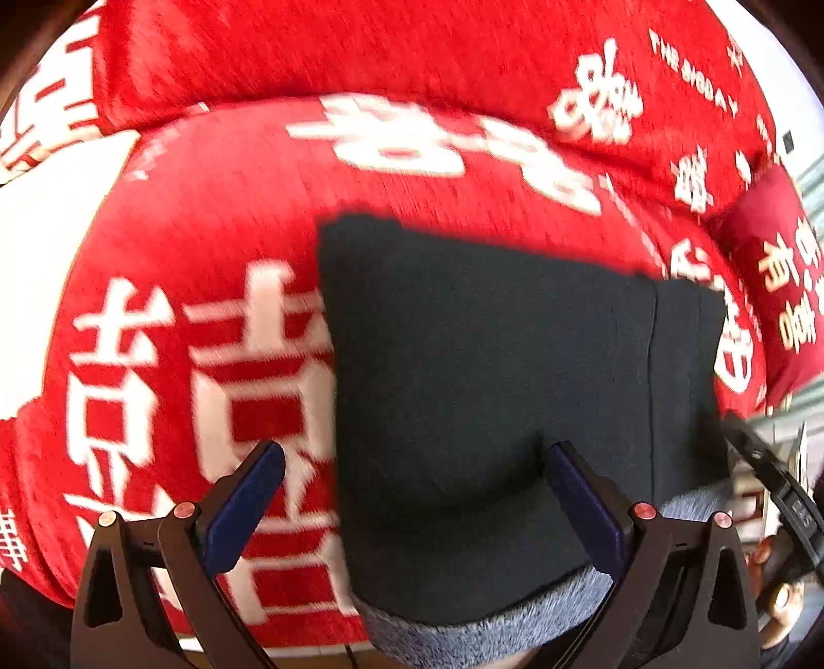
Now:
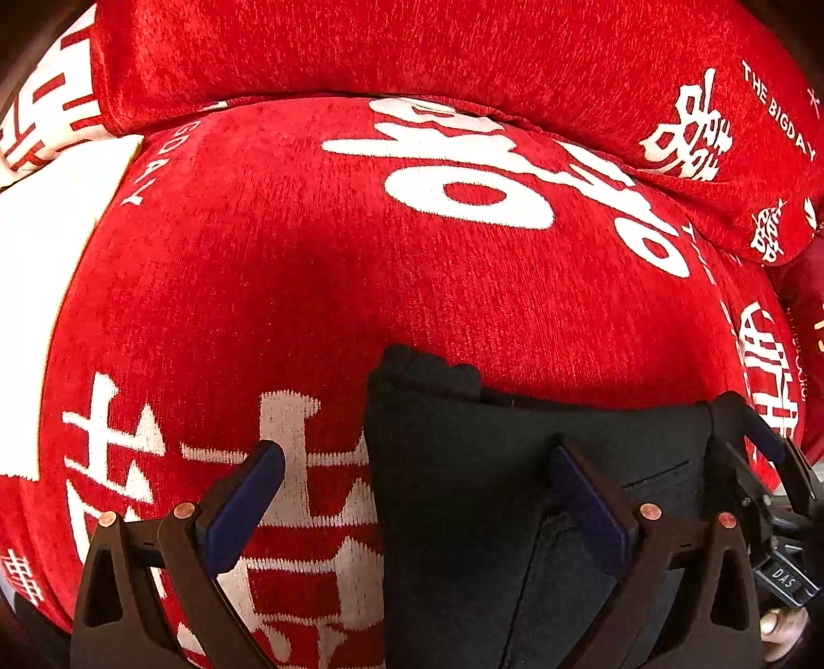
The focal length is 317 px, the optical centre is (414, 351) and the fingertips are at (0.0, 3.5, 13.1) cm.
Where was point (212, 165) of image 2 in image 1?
[203, 146]
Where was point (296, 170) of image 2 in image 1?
[268, 146]
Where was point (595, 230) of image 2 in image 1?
[504, 175]
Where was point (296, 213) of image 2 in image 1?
[270, 171]
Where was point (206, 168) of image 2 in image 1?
[198, 148]
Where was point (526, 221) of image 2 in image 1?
[443, 170]
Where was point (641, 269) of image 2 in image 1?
[552, 207]
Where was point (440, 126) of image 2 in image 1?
[376, 113]
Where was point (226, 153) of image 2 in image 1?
[213, 138]
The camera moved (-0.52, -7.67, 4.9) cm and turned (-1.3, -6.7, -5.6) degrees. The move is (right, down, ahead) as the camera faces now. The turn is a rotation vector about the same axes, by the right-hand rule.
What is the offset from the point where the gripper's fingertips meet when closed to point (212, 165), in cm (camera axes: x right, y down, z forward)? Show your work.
Same point in image 1: (203, 146)
Lens distortion: too large to triangulate
Estimated depth ~ 17.0 cm
Right of the camera ~ -15.0 cm
Down from the camera ~ -13.8 cm
From the fingertips = (right, down, depth) - fingertips = (-15.0, -13.8, 17.0) - (0.0, 3.5, 13.1) = (-15.0, -17.3, 3.9) cm
Between the fingers? no
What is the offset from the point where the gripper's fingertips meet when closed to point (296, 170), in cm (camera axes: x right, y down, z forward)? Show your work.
Same point in image 1: (268, 146)
Lens distortion: too large to triangulate
Estimated depth ~ 17.5 cm
Right of the camera ~ -7.8 cm
Down from the camera ~ -12.0 cm
From the fingertips = (right, down, depth) - fingertips = (-7.8, -12.0, 17.5) - (0.0, 3.5, 13.1) = (-7.8, -15.5, 4.4) cm
Between the fingers? no
